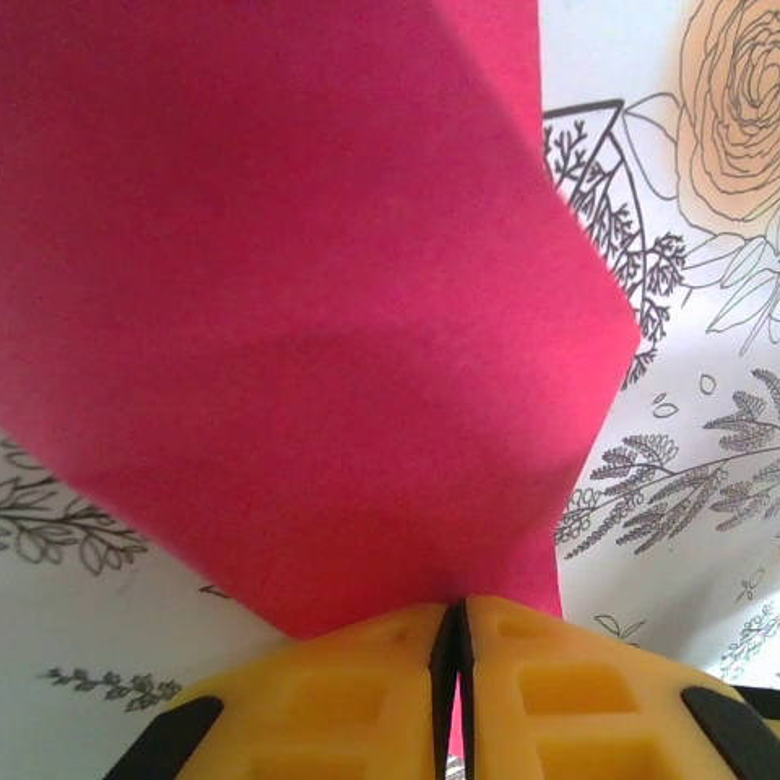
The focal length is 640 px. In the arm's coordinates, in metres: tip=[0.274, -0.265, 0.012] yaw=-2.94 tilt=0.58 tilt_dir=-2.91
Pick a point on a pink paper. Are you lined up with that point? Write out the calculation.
Pink paper: at (254, 260)
Spot straight below the gripper: (450, 622)
Error right in the picture: about -0.021 m
Error up in the picture: about 0.057 m
Picture right, in the arm's axes = (cos(yaw), sin(yaw)) = (cos(-2.94), sin(-2.94)) = (-0.980, -0.200)
Picture up, in the arm's axes = (-sin(yaw), cos(yaw)) = (0.200, -0.980)
Move = error right * picture right + error up * picture up = -0.021 * (-0.980, -0.200) + 0.057 * (0.200, -0.980) = (0.032, -0.052) m
New position = tip + move = (0.274, -0.265) + (0.032, -0.052) = (0.306, -0.317) m
Length of the move = sqrt(0.032^2 + (-0.052)^2) = 0.061 m
Lined up (within 0.02 m)? 0.061 >= 0.02, so no
